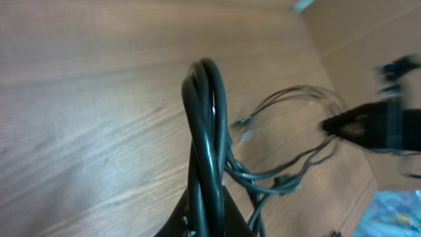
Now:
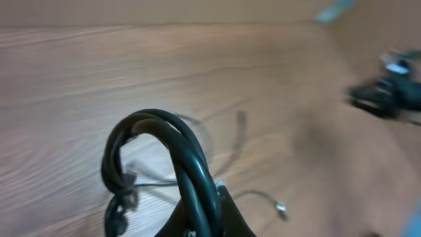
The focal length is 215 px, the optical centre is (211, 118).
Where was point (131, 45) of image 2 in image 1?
[70, 20]
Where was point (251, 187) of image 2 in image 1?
hidden
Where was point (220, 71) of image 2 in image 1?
[187, 60]
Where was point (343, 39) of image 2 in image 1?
[317, 31]
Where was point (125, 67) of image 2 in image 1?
[59, 50]
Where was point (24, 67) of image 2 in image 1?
out of view
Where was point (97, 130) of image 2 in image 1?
[14, 140]
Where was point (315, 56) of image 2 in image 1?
[290, 47]
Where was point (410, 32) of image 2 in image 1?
[381, 31]
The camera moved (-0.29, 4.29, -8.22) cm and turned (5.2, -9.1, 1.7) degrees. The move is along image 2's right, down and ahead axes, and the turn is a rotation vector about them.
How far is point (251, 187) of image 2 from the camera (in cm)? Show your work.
In image 1: hidden, so can't triangulate
Depth by eye ~ 49.7 cm
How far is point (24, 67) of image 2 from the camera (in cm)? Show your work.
In image 1: out of view, so can't triangulate
Depth by eye ~ 39.4 cm
